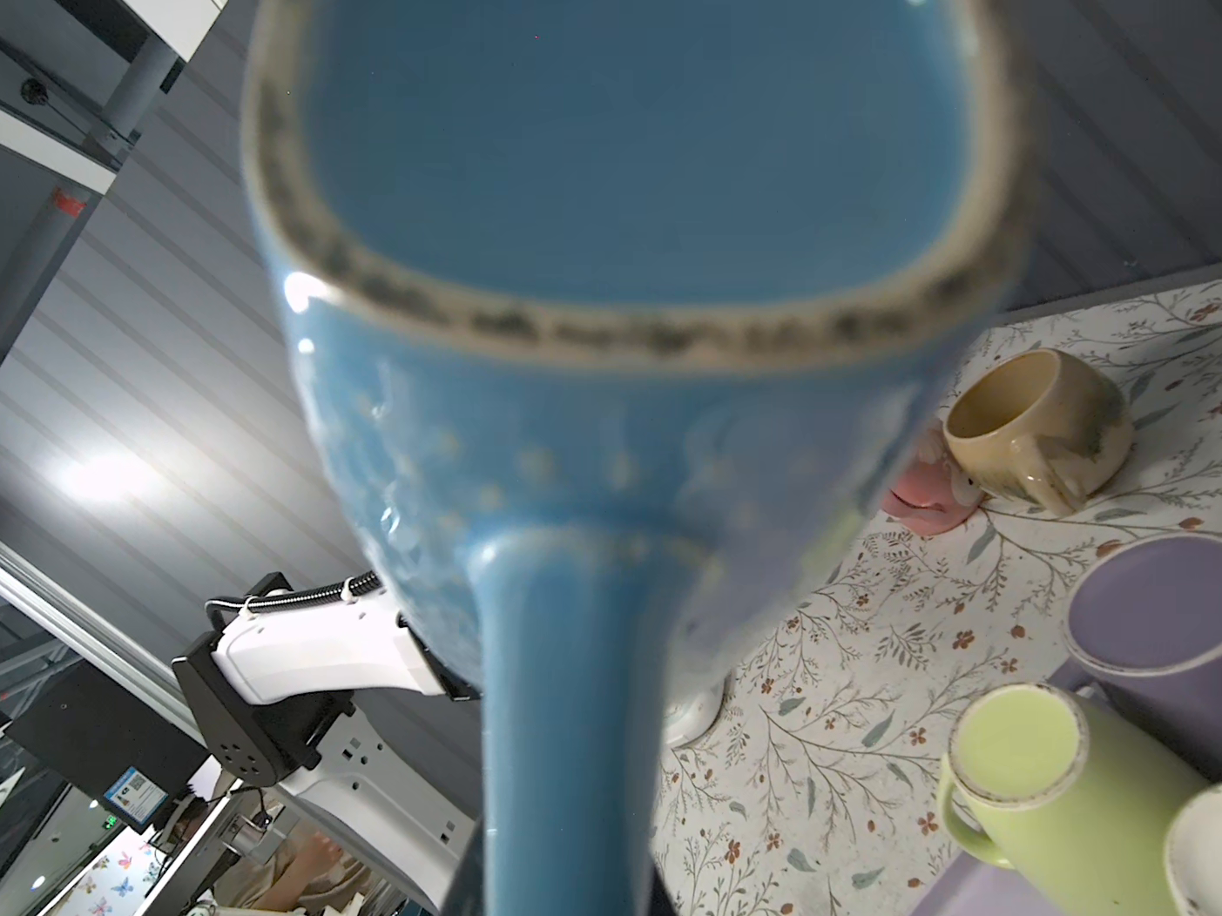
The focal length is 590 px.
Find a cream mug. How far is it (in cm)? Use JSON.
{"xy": [1041, 422], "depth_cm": 39.9}
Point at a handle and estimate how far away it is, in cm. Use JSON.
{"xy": [1047, 488], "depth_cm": 38.1}
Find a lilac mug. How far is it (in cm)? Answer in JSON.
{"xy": [1221, 650], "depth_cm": 22.6}
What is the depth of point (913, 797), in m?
0.40
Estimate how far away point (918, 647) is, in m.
0.47
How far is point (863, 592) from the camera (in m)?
0.57
